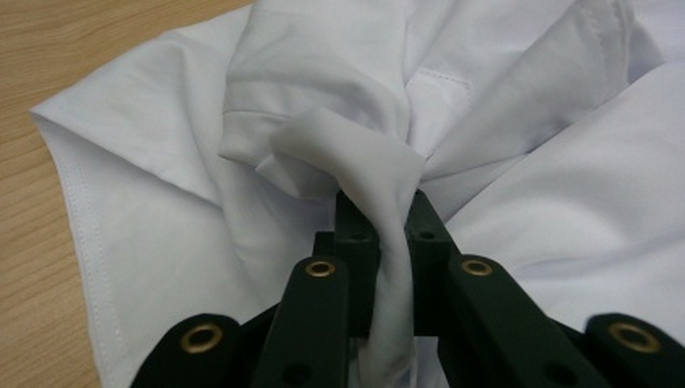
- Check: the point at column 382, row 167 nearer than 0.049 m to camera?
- no
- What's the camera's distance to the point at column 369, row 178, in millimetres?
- approximately 88 mm
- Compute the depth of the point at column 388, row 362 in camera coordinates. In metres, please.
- approximately 0.079 m
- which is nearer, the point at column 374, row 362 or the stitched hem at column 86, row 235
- the point at column 374, row 362
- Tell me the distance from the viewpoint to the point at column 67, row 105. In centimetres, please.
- approximately 13.6 cm
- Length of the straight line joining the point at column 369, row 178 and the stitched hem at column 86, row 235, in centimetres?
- approximately 11.1 cm
